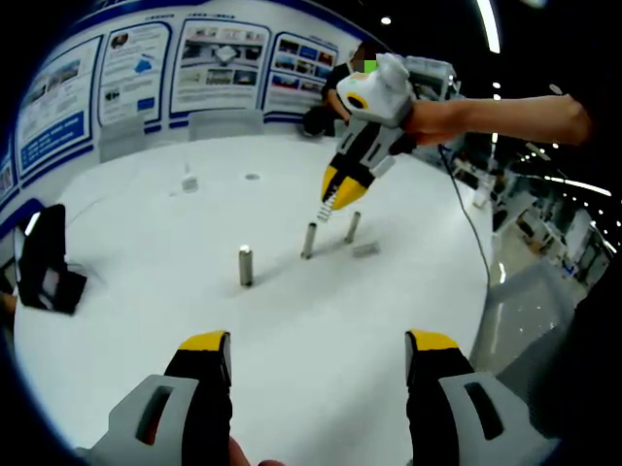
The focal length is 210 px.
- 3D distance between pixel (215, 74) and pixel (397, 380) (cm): 231.0
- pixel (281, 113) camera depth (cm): 209.8
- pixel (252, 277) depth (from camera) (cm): 23.8
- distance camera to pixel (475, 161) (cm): 425.1
